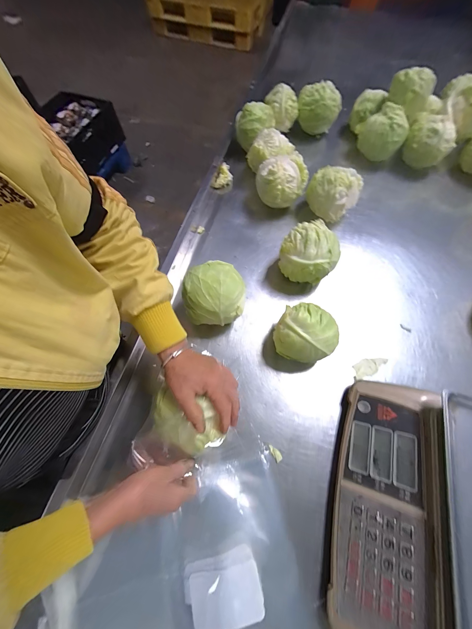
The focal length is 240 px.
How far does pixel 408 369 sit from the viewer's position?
0.454m

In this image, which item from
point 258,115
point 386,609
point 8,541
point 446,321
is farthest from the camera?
point 258,115

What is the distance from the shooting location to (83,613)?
0.322m

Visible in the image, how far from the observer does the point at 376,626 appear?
0.284m

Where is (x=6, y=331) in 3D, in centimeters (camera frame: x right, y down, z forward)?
(-14.8, 1.1, 15.3)

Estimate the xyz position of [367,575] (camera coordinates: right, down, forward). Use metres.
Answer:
(0.170, 0.338, 0.306)

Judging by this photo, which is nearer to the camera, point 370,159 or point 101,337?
point 101,337

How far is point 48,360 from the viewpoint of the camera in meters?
0.183

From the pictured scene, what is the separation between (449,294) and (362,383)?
0.305 metres

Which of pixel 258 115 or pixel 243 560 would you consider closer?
pixel 243 560

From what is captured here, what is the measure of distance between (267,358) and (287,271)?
0.185 m

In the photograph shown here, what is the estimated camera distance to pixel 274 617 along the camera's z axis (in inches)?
12.20

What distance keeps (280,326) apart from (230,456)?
0.771ft

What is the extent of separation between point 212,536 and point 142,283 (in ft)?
1.253

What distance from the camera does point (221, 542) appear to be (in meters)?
0.344

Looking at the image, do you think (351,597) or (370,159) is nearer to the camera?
(351,597)

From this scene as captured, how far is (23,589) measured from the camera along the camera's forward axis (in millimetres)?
219

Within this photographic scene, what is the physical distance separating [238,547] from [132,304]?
37.4cm

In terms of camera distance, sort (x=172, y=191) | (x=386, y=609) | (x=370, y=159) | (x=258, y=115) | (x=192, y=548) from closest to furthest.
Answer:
(x=386, y=609) → (x=192, y=548) → (x=258, y=115) → (x=370, y=159) → (x=172, y=191)

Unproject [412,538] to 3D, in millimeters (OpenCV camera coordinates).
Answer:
(226, 286, 302)

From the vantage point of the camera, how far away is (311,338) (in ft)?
1.237

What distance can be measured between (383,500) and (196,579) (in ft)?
0.930

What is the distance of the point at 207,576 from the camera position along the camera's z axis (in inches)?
12.93
